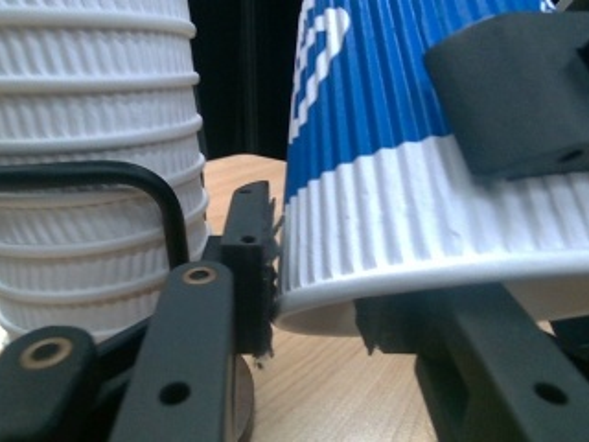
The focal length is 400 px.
Prompt: Could you tell me how far apart the spot at (210, 306) and the spot at (404, 262) really are?
a) 62 millimeters b) 34 millimeters
Response: b

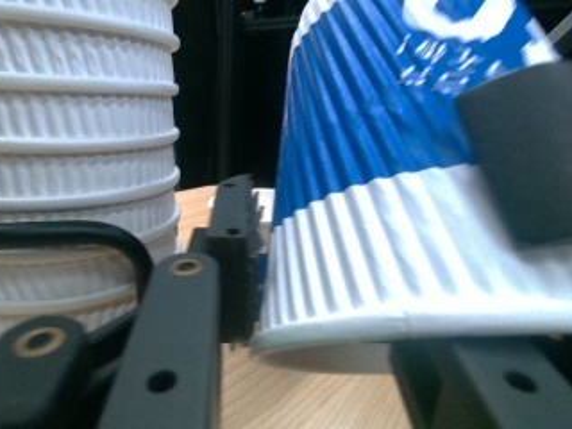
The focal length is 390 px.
Prompt: Could you tell me how far apart the spot at (163, 297) and the spot at (99, 67) really are?
a) 69 millimeters b) 46 millimeters c) 102 millimeters d) 31 millimeters
Response: a

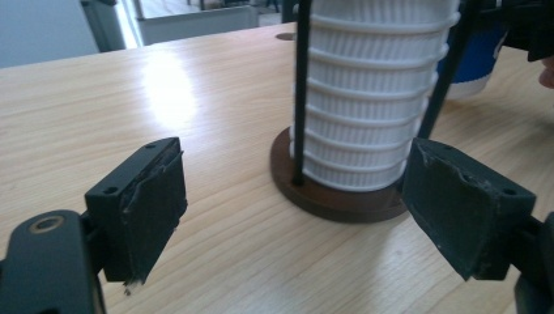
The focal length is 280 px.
Prompt: Could you tell me how far apart the spot at (521, 104) and the spot at (190, 84) really are?
a) 87 millimeters b) 175 millimeters c) 351 millimeters d) 706 millimeters
Response: c

